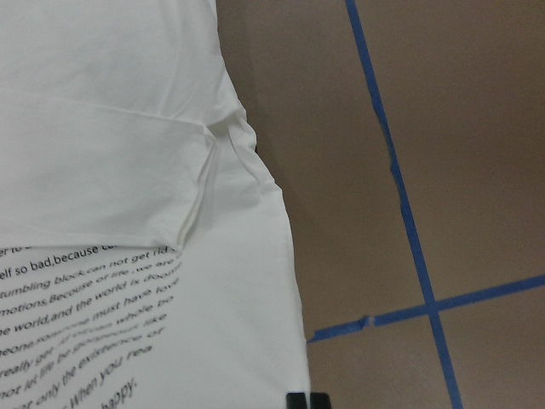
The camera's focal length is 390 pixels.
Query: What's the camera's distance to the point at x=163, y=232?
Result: Roughly 35.0 cm
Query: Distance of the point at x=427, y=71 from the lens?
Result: Roughly 40.2 cm
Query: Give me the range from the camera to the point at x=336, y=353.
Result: Roughly 39.1 cm
